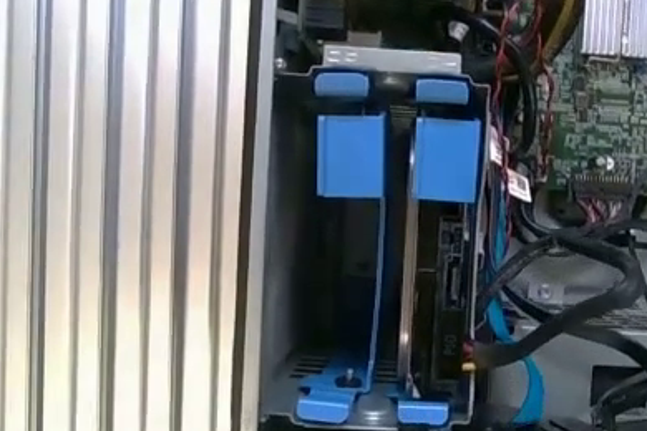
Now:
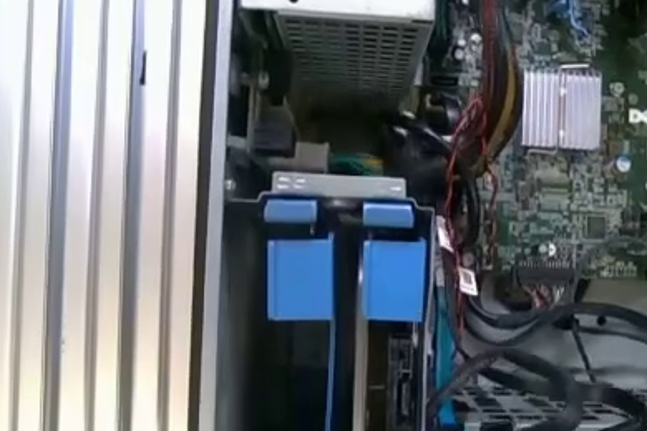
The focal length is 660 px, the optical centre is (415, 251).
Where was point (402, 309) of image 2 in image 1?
[454, 189]
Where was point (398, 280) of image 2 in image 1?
[451, 159]
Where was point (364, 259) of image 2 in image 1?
[416, 139]
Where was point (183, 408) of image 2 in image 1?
[233, 315]
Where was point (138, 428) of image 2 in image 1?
[190, 333]
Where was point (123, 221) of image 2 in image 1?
[176, 128]
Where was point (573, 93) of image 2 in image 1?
out of view
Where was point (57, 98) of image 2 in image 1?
[112, 3]
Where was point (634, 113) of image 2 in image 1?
out of view
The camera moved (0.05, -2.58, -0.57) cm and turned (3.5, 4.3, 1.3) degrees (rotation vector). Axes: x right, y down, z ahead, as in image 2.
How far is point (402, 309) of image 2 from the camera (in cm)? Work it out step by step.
Same point in image 1: (454, 189)
Lens distortion: small
Without the rotation = (454, 189) rotated by (-3.5, -4.3, -1.3) degrees = (403, 229)
Disparity in y = 229 - 309 = -80 px
Pixels from centre = 229 - 251 = -22 px
Depth = (focal length · move down - pixels from centre · move ahead) / disparity = (660 · (-2.58) - (-22) · (-0.57)) / (-80) = (-1702.8 - 12.54) / (-80) = -1715.34 / (-80) = 21.4 cm
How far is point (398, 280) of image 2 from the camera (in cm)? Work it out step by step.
Same point in image 1: (451, 159)
Lens distortion: small
Without the rotation = (451, 159) rotated by (-3.5, -4.3, -1.3) degrees = (400, 200)
Disparity in y = 200 - 280 = -80 px
Pixels from centre = 200 - 251 = -51 px
Depth = (focal length · move down - pixels from centre · move ahead) / disparity = (660 · (-2.58) - (-51) · (-0.57)) / (-80) = (-1702.8 - 29.07) / (-80) = -1731.87 / (-80) = 21.6 cm
